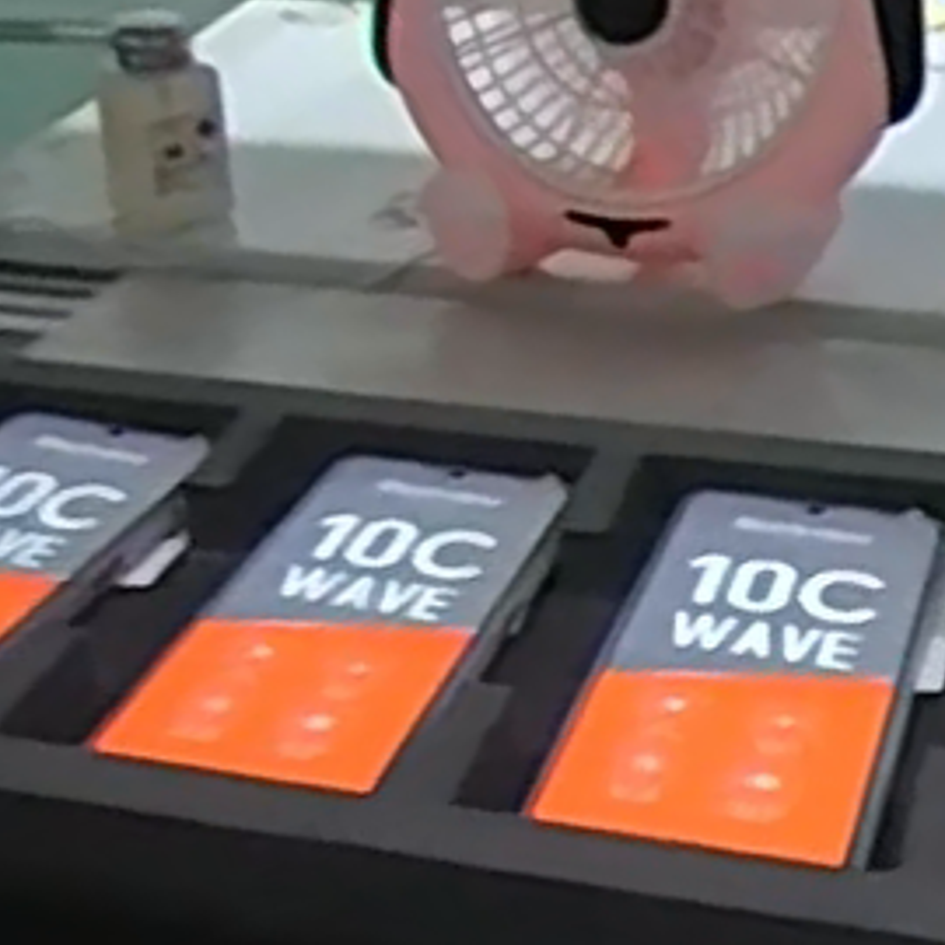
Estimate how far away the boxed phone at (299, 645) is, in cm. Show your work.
Edges: (94, 746), (561, 482)
Physical span across the line of sight ≈ 14.7 cm
Span in pixels = √((561 - 94)² + (746 - 482)²) = 536 px
Focal length ≈ 2050 px
Distance = focal length × physical span / span in pixels = 2050 × 14.7 / 536 = 56.2 cm
